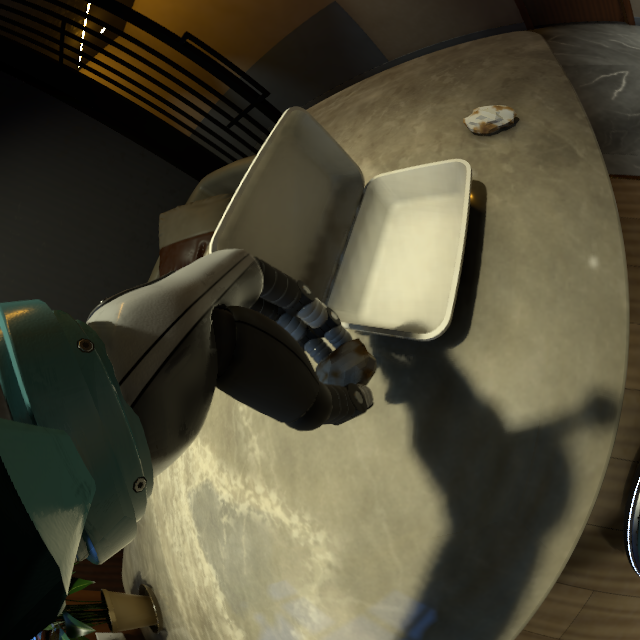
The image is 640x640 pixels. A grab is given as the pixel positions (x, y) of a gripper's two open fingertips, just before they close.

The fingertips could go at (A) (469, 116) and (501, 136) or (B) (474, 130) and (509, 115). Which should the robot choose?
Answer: A

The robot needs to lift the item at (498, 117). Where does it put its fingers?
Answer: [[466, 134], [517, 111]]

